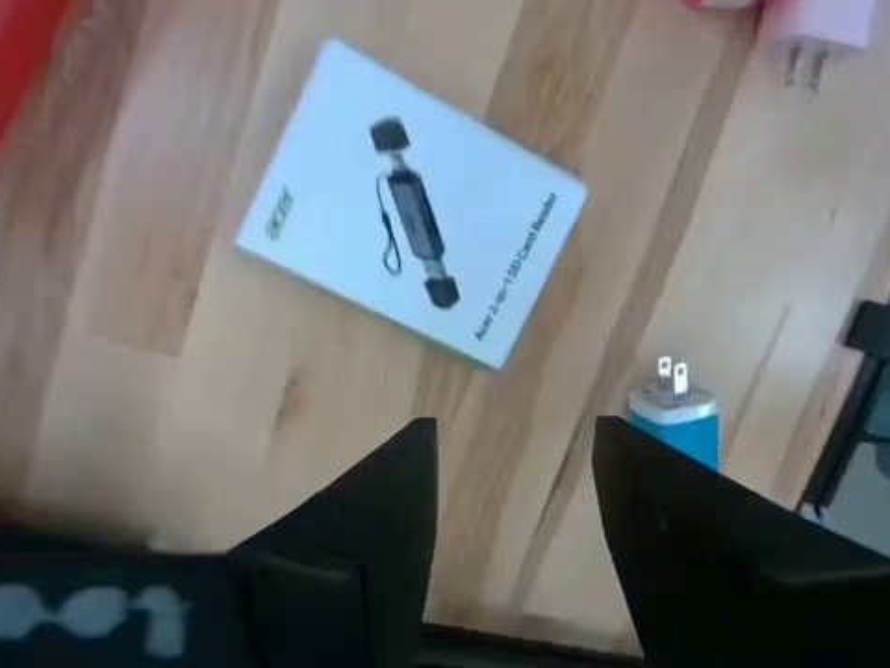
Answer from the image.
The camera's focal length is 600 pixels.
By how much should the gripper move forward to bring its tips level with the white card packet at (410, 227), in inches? roughly 6 in
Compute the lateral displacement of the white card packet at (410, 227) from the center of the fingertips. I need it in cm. 3 cm to the left
